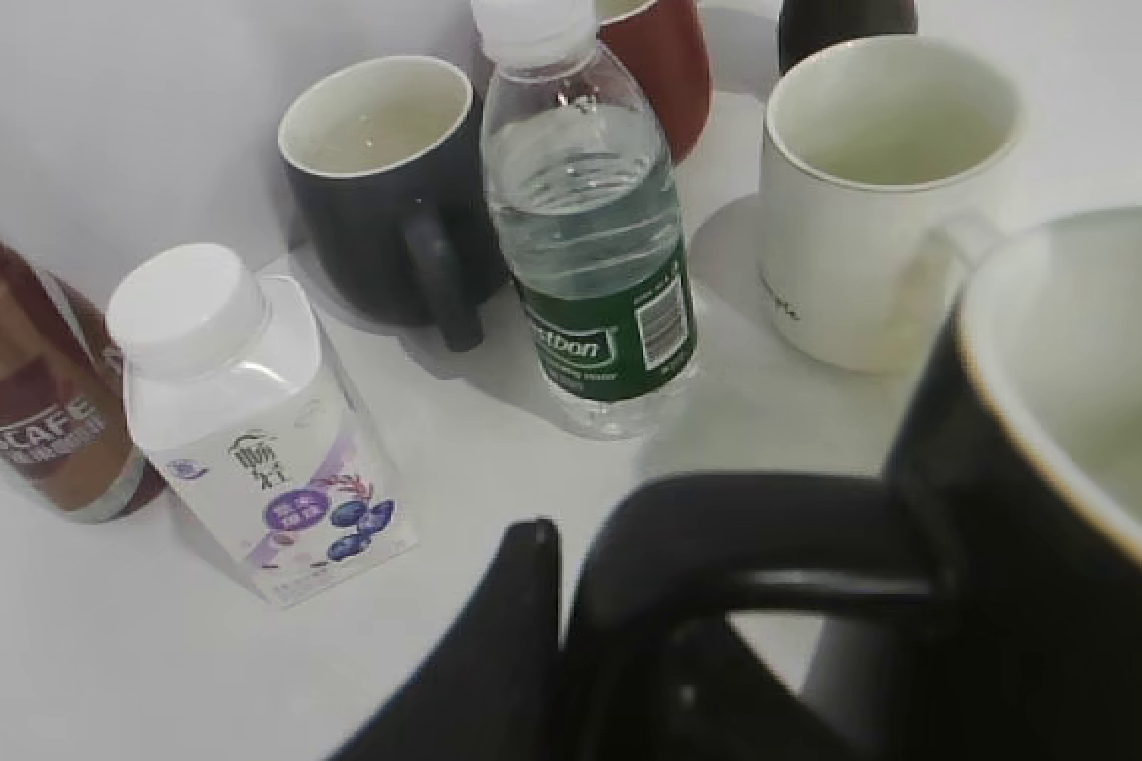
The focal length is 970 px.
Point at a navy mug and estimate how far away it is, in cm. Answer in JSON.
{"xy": [382, 177], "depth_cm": 35.3}
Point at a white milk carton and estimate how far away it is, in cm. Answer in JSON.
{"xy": [257, 414], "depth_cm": 27.6}
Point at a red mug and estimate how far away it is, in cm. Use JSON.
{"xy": [644, 28], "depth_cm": 40.9}
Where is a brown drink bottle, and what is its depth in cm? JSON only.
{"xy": [18, 388], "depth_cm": 32.3}
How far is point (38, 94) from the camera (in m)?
0.365
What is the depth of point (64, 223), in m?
0.397
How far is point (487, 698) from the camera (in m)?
0.079
